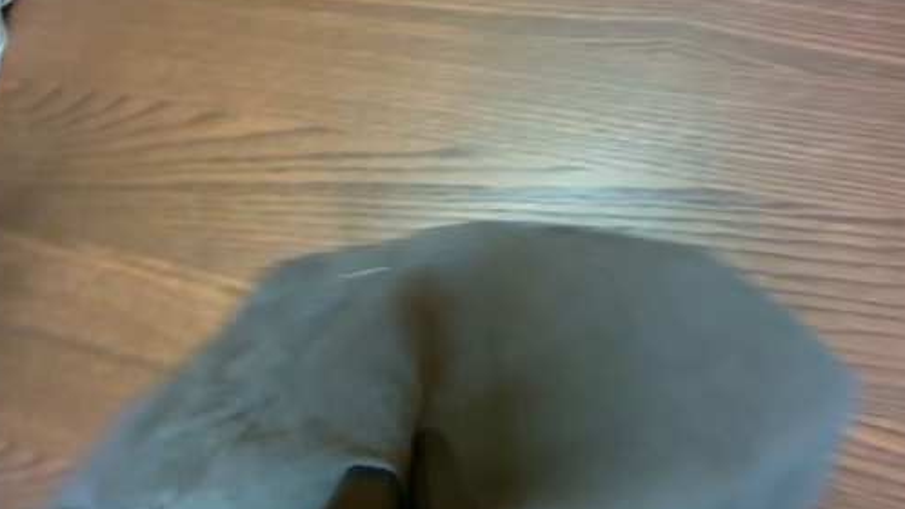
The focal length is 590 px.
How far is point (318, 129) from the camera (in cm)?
42.0
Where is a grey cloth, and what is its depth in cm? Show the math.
Location: (635, 397)
Endpoints: (144, 398), (851, 398)
Apparent size = 851 − 144 = 707 px
Real size ≈ 46.7 cm
Distance from the camera = focal length × real size ÷ apparent size = 590 × 46.7 ÷ 707 = 39.0 cm
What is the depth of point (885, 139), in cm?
34.8
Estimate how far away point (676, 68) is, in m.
0.374
